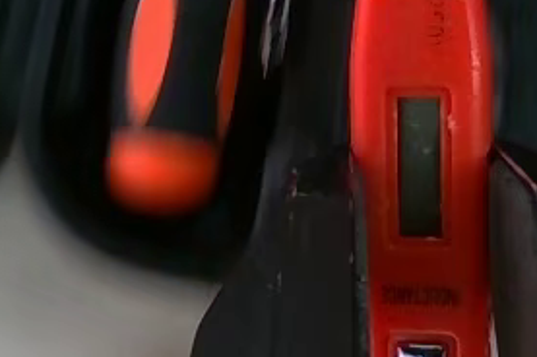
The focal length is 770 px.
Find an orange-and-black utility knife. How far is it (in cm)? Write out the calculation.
Location: (421, 53)
Edge pixels: (351, 86), (493, 86)
Span in the image = 493 - 351 = 142 px
Actual span ≈ 1.7 cm
Depth = focal length · actual span / span in the image = 770 · 1.7 / 142 = 9.2 cm
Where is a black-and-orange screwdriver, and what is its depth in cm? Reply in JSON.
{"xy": [185, 18], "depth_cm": 14.3}
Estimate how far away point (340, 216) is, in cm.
7.7
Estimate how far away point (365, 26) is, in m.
0.09
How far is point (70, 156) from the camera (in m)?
0.14
